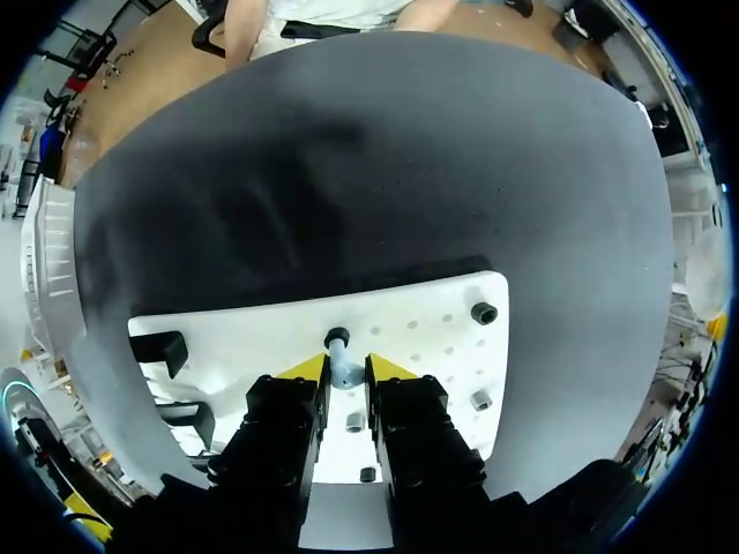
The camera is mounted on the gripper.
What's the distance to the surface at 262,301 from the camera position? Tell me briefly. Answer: The depth is 141 mm.
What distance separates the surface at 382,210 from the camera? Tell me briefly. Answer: The surface at 382,210 sits about 131 mm away.
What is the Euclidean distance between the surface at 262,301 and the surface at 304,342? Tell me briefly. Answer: approx 36 mm
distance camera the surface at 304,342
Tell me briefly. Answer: That's 132 mm.
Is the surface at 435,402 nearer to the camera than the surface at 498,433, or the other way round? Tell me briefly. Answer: Looks like the surface at 435,402.
